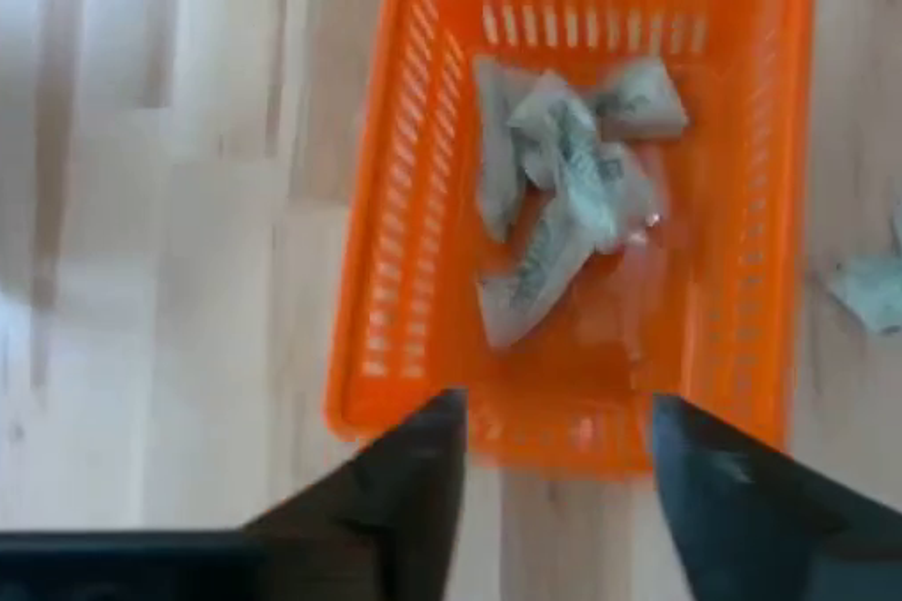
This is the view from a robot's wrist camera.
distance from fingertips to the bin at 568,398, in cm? The fingertips are 8.3 centimetres from the bin at 568,398.
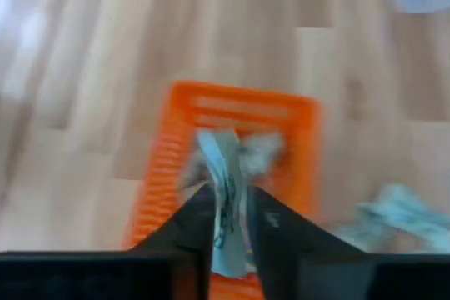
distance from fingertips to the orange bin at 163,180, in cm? The fingertips are 11.8 centimetres from the orange bin at 163,180.
